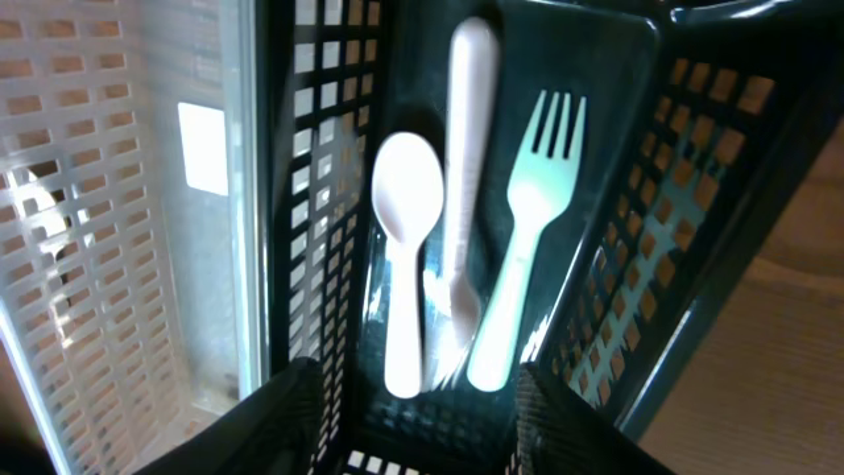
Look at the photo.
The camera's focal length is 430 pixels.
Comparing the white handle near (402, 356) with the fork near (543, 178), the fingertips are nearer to the fork.
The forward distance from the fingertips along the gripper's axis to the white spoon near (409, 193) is 114 mm.
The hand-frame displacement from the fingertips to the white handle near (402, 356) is 9 mm to the left, 86 mm down and 114 mm forward.
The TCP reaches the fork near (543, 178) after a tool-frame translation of 50 mm to the right, 20 mm up and 96 mm forward.
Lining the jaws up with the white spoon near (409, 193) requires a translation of 5 mm to the left and 8 mm up.
